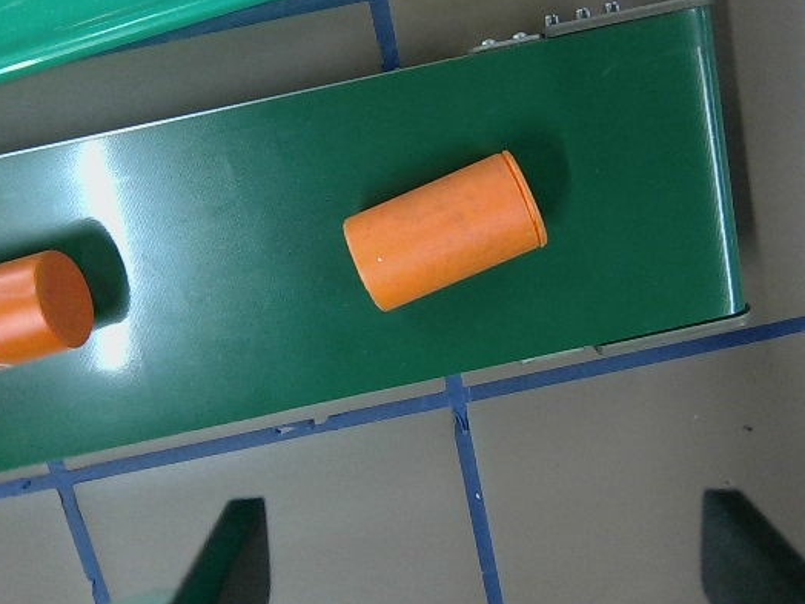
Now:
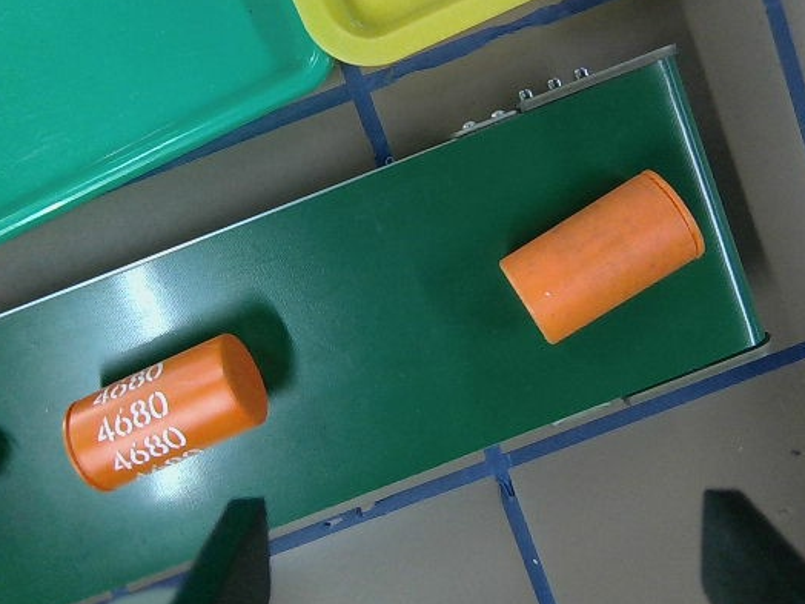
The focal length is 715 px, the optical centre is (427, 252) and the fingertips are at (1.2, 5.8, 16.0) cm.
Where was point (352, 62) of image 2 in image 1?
out of view
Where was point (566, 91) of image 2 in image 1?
[593, 23]
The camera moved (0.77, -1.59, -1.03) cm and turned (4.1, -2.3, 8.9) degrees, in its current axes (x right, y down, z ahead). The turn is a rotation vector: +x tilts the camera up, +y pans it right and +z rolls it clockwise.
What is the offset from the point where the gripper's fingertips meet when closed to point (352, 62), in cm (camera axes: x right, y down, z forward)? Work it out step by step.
Same point in image 1: out of view, so can't triangulate
Depth by eye: about 36.7 cm
Right of the camera = (x - centre x) * depth / focal length = (352 - 427) * 36.7 / 715 = -3.8 cm
Down from the camera = (y - centre y) * depth / focal length = (62 - 252) * 36.7 / 715 = -9.8 cm
Offset = (right, down, depth) - fingertips = (-3.8, -9.8, 36.7) - (1.2, 5.8, 16.0) = (-5.0, -15.6, 20.7) cm
Between the fingers? no
